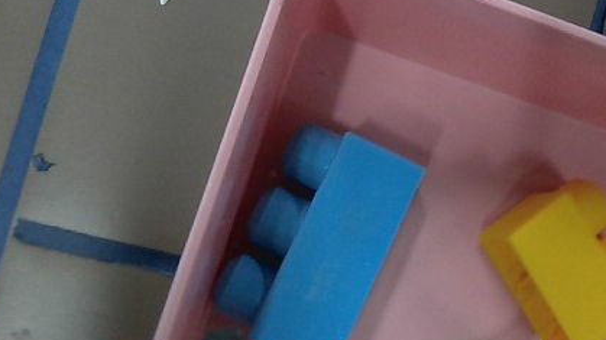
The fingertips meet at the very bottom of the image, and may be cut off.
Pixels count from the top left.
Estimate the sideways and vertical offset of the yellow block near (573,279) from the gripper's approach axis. 2.6 inches to the right, 1.6 inches down.
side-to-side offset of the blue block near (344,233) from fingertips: 1.5 inches to the left.
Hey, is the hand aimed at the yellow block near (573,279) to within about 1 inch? No.
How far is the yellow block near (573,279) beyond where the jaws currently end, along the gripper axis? 5.6 inches.
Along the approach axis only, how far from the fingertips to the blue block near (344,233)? 5.1 inches.
